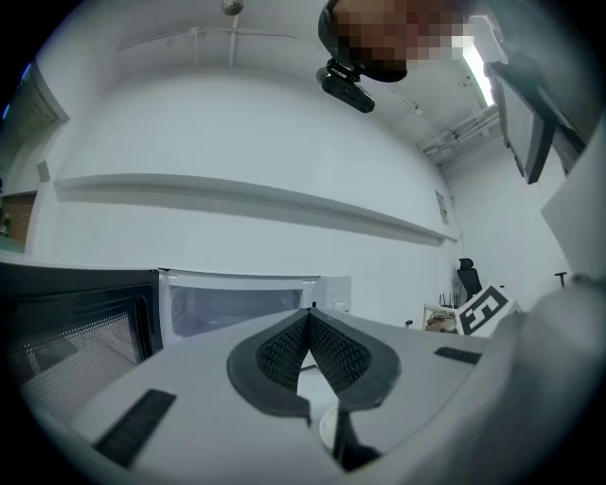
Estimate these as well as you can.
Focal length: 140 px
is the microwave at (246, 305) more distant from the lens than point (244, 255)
no

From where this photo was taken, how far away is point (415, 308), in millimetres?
I'd estimate 1321 mm.

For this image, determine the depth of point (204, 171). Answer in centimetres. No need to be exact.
About 65 cm from the camera.

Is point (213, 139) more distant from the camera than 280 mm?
yes

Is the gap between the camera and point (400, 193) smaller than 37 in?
no

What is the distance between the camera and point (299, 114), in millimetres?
It's about 947 mm away.

